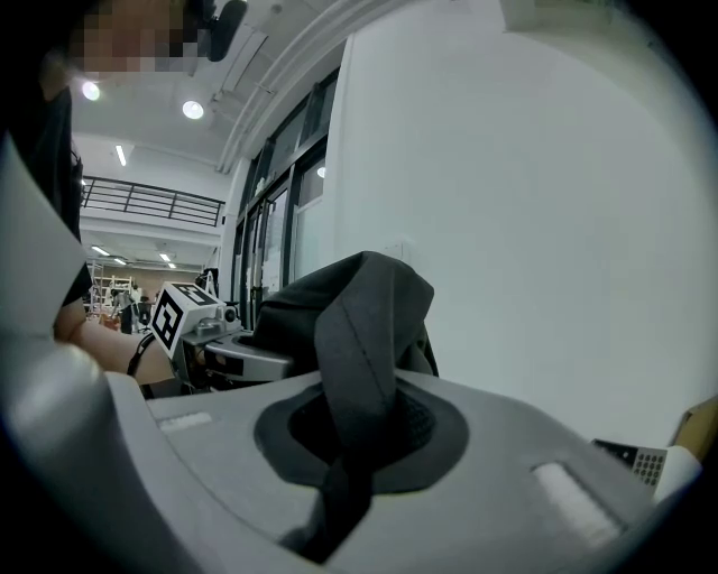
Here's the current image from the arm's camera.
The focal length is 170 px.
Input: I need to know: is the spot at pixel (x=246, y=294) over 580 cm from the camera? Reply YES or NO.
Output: NO.
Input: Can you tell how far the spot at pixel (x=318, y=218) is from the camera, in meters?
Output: 1.448
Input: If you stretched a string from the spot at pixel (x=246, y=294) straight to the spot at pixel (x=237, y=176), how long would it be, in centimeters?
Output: 302.4
